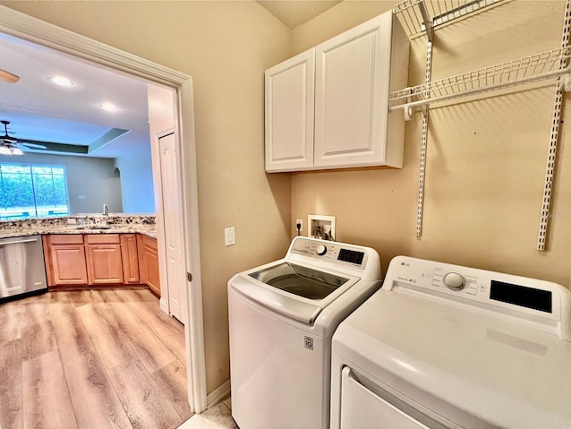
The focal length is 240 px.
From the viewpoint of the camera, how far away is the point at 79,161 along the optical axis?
22.5ft

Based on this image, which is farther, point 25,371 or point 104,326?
point 104,326

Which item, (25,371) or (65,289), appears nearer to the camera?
(25,371)

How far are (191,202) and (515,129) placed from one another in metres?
1.59

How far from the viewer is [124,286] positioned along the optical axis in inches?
135

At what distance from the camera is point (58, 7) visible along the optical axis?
0.88 metres

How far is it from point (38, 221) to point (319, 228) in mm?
4274

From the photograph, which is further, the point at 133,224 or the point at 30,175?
the point at 30,175

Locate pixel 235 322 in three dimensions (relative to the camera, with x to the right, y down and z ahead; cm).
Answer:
(-26, 57, 126)

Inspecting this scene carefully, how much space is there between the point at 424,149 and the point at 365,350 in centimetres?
106

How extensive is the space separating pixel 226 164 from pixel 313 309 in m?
1.00

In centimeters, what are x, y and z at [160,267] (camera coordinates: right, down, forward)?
(-142, 60, 271)

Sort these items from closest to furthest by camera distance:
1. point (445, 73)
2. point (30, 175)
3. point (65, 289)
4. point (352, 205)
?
point (445, 73) → point (352, 205) → point (65, 289) → point (30, 175)

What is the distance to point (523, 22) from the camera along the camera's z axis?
101 cm

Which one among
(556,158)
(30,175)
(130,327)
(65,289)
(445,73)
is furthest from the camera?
(30,175)

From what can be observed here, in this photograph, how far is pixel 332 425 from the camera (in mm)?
874

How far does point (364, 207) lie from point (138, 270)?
325 cm

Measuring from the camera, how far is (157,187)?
251 centimetres

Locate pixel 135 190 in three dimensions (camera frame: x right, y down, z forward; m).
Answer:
(-4.21, -0.68, 6.70)

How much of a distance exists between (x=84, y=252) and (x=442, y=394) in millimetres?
4210

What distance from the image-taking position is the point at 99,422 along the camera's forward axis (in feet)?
4.75

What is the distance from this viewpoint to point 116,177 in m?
7.59

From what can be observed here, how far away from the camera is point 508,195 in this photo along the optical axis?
1076 millimetres
